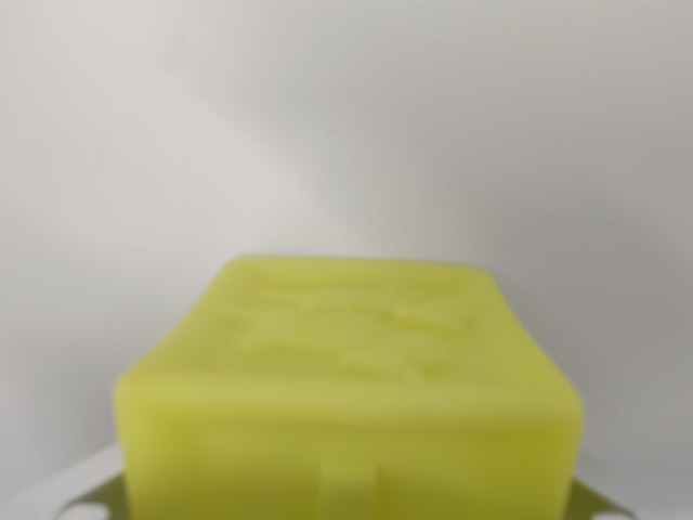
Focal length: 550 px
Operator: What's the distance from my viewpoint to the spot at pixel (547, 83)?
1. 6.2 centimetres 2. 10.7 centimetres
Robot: 2. 10.7 centimetres
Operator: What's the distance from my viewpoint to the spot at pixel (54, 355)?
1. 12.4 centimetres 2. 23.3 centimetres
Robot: 1. 12.4 centimetres
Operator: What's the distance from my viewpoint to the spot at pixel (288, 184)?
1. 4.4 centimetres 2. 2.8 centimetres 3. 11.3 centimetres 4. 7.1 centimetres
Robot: 3. 11.3 centimetres
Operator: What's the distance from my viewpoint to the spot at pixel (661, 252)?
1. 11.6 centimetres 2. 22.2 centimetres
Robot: 1. 11.6 centimetres
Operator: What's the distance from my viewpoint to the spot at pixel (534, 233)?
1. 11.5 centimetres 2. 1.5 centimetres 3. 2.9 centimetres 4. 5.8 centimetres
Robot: 1. 11.5 centimetres
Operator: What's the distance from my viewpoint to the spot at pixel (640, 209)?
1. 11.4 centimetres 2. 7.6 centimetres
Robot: 1. 11.4 centimetres
